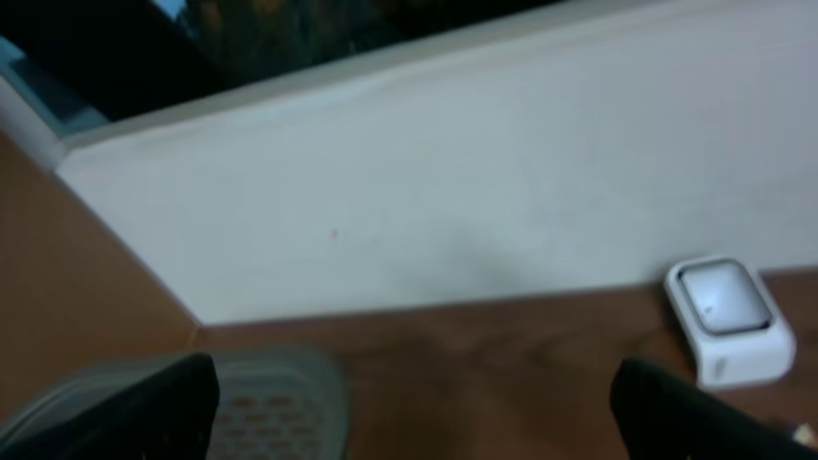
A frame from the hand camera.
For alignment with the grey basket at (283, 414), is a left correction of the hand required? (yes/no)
Yes.
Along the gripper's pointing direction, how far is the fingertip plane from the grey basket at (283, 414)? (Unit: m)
Something like 0.15 m.
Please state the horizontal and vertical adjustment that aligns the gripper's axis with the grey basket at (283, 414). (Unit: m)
Go 0.10 m to the left and 0.19 m down.
